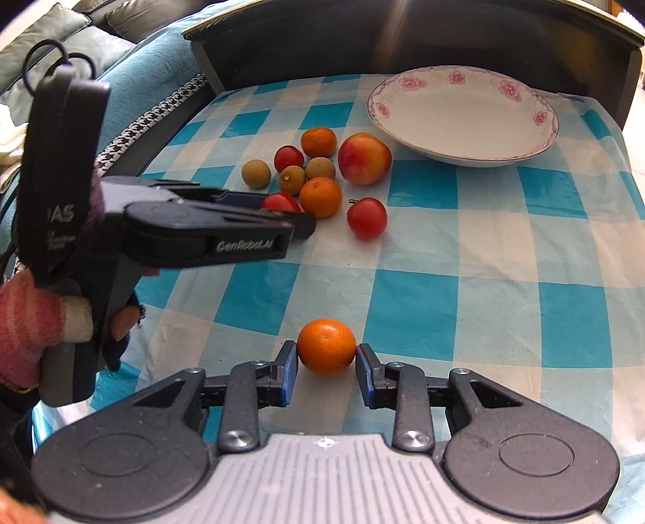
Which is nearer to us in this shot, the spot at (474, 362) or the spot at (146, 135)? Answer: The spot at (474, 362)
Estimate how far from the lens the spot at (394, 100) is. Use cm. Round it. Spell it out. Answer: Twenty-six centimetres
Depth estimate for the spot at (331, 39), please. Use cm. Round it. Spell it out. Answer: Twenty-nine centimetres
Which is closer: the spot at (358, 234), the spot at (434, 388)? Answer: The spot at (434, 388)
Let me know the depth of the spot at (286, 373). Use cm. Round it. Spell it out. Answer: Ten centimetres
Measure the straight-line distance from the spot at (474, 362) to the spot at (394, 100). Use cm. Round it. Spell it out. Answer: Twenty-five centimetres
